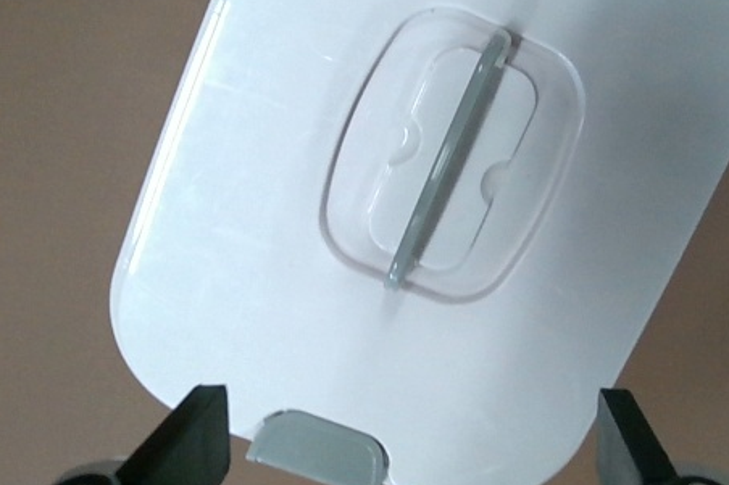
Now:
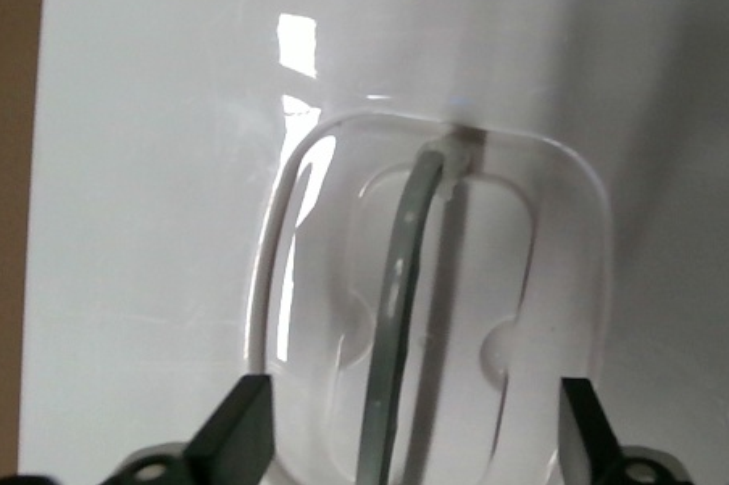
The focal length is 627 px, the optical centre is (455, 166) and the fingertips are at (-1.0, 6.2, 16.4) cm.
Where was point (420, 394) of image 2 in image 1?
[436, 195]
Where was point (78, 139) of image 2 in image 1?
out of view
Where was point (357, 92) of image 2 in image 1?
out of view
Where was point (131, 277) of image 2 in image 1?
[270, 72]
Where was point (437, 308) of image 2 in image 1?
[463, 141]
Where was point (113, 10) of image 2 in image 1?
out of view
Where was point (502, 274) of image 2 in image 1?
[508, 131]
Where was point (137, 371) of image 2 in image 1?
[256, 136]
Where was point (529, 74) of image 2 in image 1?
[559, 12]
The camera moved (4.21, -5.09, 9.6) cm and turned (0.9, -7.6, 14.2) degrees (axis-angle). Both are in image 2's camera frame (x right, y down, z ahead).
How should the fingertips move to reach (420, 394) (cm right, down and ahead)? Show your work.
Same point in image 1: (436, 195)
Lens distortion: small
With the camera's turn undone = (436, 195) rotated by (-0.9, 7.6, -14.2) degrees = (528, 198)
Shift in y = 198 - 394 = -196 px
Pixels from centre = 198 - 166 = 32 px
Depth = (focal length · move down - pixels from centre · move ahead) / shift = (627 · (-5.09) - 32 · 9.6) / (-196) = (-3191.43 - 307.2) / (-196) = -3498.63 / (-196) = 17.9 cm
Right of the camera = (x - centre x) · depth / focal length = (420 - 455) · 17.9 / 627 = -1.0 cm
Down from the camera = (y - centre y) · depth / focal length = (394 - 166) · 17.9 / 627 = 6.5 cm
From the fingertips = (right, down, depth) - fingertips = (-1.0, 6.5, 17.9) - (-1.0, 6.2, 16.4) = (0.0, 0.3, 1.5) cm
Between the fingers? maybe
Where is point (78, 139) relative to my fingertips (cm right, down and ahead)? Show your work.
Same point in image 1: out of view, so can't triangulate
Estimated depth ≈ 17.1 cm
Right of the camera = (x - centre x) · depth / focal length = (78 - 455) · 17.1 / 627 = -10.3 cm
Down from the camera = (y - centre y) · depth / focal length = (139 - 166) · 17.1 / 627 = -0.7 cm
From the fingertips = (right, down, depth) - fingertips = (-10.3, -0.7, 17.1) - (-1.0, 6.2, 16.4) = (-9.3, -6.9, 0.7) cm
Between the fingers? no
